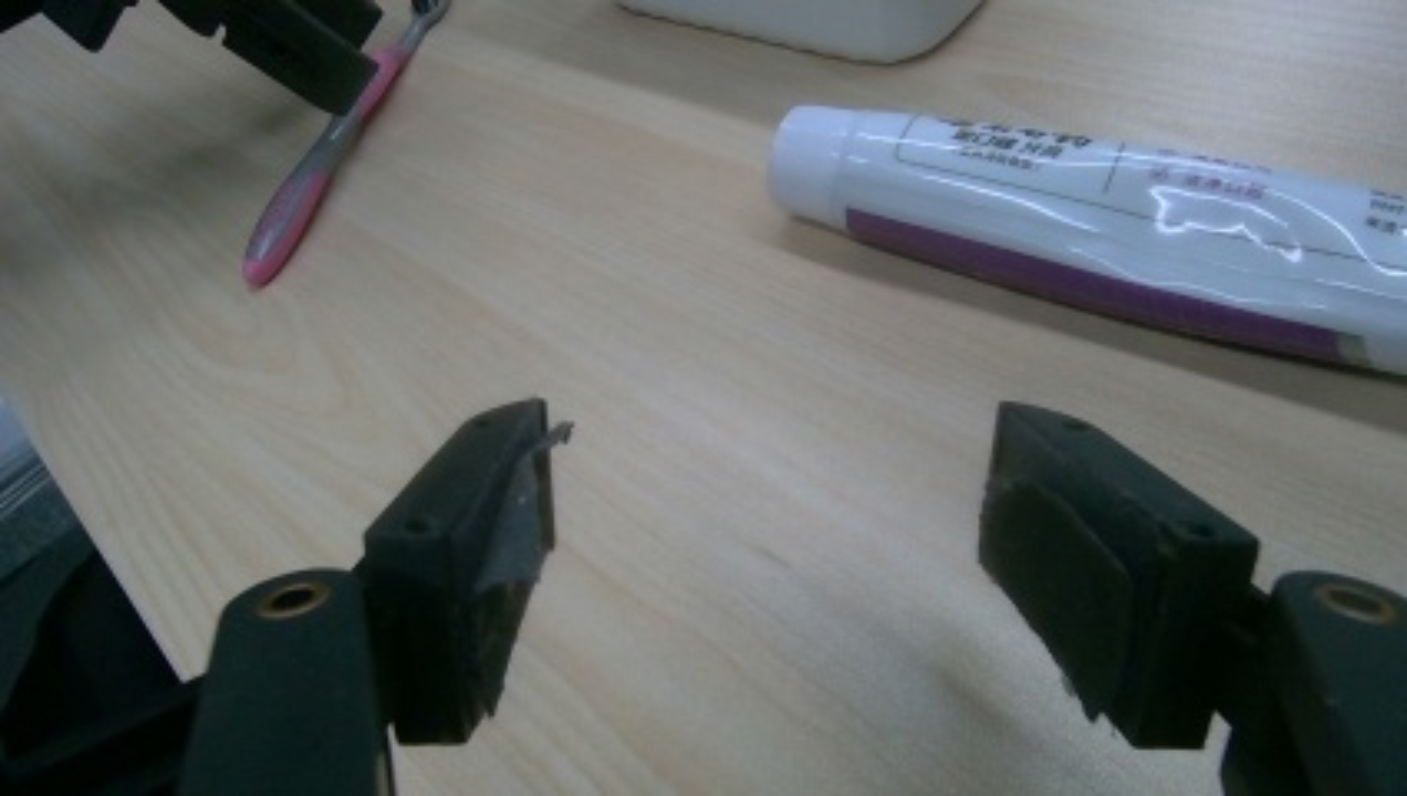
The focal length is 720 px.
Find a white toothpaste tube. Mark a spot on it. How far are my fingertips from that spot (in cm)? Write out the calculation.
Where the fingertips would meet: pixel (759, 439), depth ≈ 11.2 cm
White toothpaste tube: pixel (1209, 247), depth ≈ 14.0 cm
Ahead = object depth - fingertip depth = 14.0 - 11.2 = 2.8 cm
Right of the fingertips ≈ 9.0 cm
Down from the fingertips ≈ -3.6 cm
Total distance = √(ahead² + right² + down²) = √(2.8² + 9.0² + (-3.6)²) = 10.1 cm
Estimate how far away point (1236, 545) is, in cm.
6.5
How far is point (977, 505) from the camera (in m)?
0.143
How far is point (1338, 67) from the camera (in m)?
0.192
